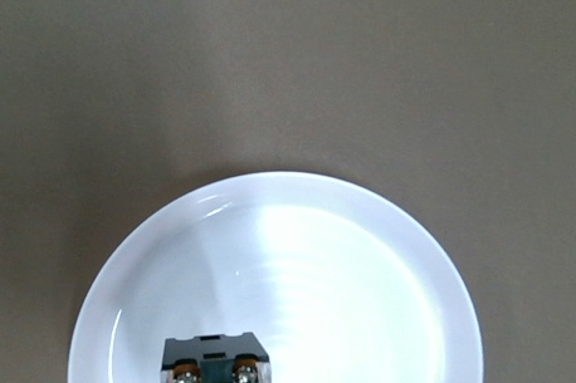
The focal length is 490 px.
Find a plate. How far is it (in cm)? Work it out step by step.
Location: (304, 260)
Edge pixels: (82, 308), (478, 327)
Span in the image = sqrt((478 - 82)^2 + (327 - 308)^2) = 396 px
Real span: about 17.5 cm
Distance from the camera = focal length * real span / span in the image = 490 * 17.5 / 396 = 21.7 cm
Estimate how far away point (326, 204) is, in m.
0.214
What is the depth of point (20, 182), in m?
0.211
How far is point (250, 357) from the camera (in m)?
0.132
